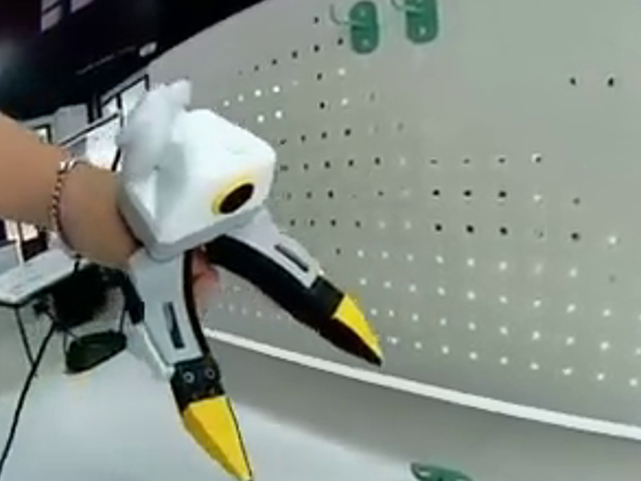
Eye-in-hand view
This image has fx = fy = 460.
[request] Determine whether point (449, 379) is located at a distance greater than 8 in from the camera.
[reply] yes
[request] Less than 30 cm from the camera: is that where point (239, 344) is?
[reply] no
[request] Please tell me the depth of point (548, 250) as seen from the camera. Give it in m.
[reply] 0.286 m
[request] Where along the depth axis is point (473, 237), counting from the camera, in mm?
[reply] 323 mm
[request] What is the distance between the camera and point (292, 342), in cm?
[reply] 49.3 cm
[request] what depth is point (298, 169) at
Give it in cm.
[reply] 42.2 cm
